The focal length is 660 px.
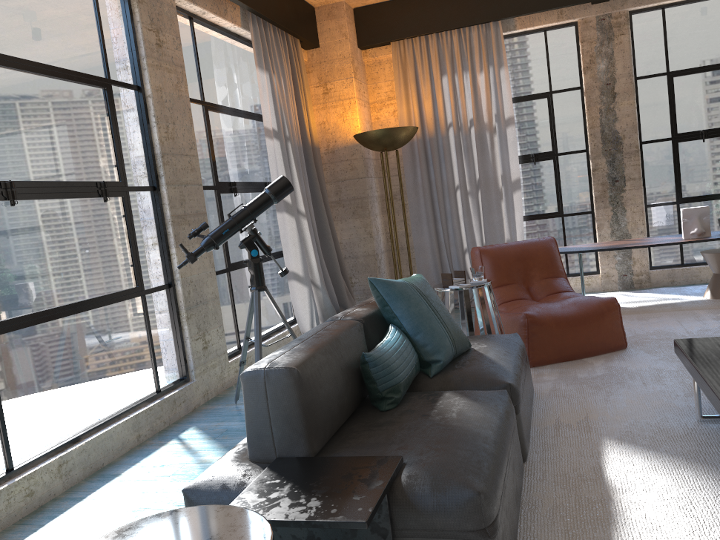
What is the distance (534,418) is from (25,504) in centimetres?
239

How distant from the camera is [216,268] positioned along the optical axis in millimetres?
4827

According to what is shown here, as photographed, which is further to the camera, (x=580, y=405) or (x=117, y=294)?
(x=117, y=294)

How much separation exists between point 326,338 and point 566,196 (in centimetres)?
494

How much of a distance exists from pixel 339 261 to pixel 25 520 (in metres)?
3.97

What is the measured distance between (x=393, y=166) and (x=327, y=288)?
5.92 feet

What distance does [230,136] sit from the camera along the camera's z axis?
207 inches

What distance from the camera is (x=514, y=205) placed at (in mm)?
6622

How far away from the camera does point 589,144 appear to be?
21.5 ft

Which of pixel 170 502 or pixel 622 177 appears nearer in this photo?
pixel 170 502

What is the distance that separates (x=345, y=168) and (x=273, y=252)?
56.9 inches

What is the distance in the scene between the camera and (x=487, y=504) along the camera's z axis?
1.80 metres

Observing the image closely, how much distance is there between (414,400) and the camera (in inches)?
100

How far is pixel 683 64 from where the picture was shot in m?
6.31

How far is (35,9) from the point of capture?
334 cm

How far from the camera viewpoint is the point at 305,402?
6.94 ft

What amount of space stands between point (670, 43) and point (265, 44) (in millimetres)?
3861

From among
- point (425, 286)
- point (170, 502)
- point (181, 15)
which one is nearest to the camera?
point (170, 502)

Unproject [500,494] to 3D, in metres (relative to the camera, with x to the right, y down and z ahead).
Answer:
(0.41, 0.66, 1.93)

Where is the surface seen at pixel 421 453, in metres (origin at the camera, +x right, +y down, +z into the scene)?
(0.19, 0.57, 2.02)

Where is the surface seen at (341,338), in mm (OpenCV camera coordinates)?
(-72, 265, 2542)

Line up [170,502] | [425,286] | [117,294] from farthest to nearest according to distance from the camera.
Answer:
[117,294], [425,286], [170,502]

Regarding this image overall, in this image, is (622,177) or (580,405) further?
(622,177)
